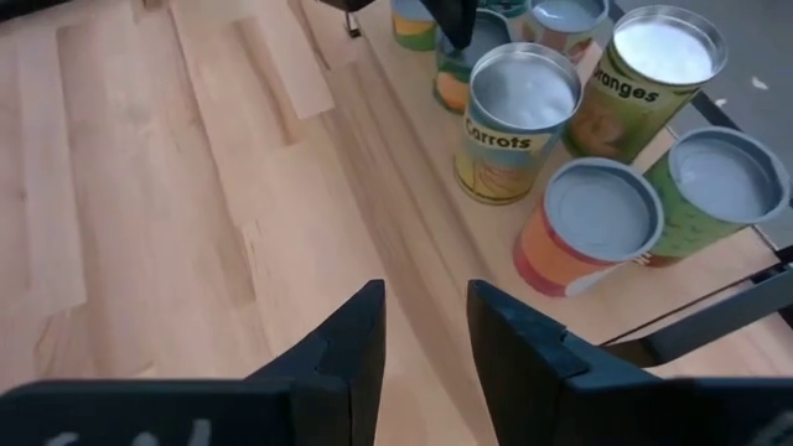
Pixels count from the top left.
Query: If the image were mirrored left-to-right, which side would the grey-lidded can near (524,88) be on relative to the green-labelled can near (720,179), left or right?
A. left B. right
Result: B
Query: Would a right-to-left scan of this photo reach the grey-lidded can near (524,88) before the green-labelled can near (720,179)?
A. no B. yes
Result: A
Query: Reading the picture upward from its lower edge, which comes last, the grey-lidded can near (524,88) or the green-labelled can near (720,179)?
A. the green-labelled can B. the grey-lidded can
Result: B
